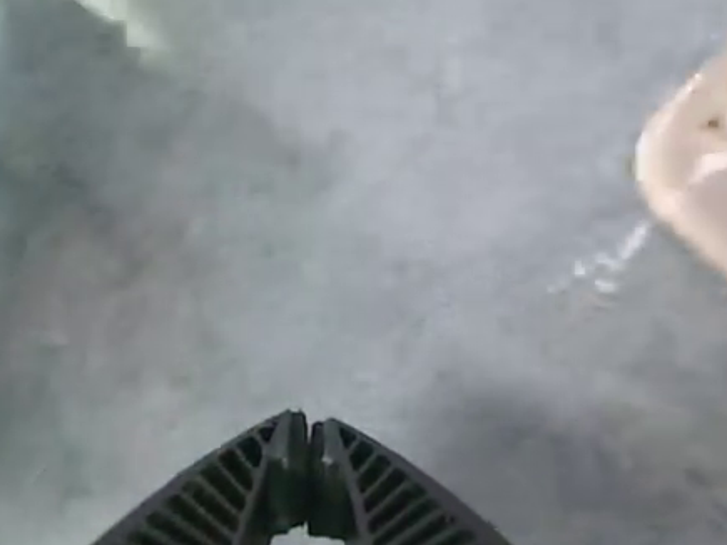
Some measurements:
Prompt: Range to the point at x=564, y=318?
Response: 17.6 cm

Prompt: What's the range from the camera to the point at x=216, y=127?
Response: 19.4 cm

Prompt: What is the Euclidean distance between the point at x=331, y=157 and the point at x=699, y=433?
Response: 10.8 cm

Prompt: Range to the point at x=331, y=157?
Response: 19.0 cm

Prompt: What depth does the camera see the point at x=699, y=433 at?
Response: 16.7 cm

